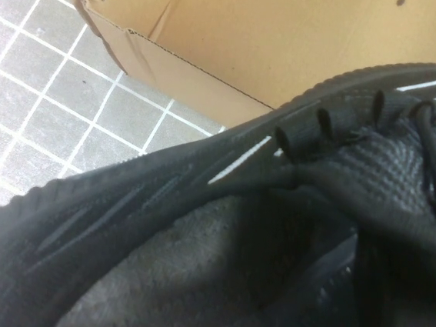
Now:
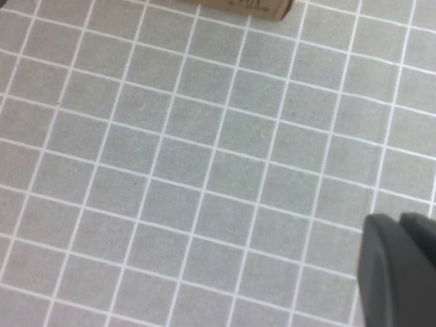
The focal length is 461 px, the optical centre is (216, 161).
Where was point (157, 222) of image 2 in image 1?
out of view
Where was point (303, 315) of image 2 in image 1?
out of view
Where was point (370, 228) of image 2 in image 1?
on the gripper
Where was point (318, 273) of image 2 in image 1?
out of view
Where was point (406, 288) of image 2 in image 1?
on the gripper
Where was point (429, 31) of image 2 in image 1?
out of view
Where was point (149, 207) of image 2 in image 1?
out of view
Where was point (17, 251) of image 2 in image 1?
out of view
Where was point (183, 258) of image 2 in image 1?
out of view
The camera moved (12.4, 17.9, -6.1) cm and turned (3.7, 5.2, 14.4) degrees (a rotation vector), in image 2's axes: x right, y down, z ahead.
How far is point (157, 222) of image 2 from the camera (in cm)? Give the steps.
Match in image 1: out of view, so can't triangulate
Estimated depth ≈ 39.7 cm
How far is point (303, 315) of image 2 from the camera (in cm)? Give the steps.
Match in image 1: out of view, so can't triangulate
Estimated depth ≈ 38.3 cm
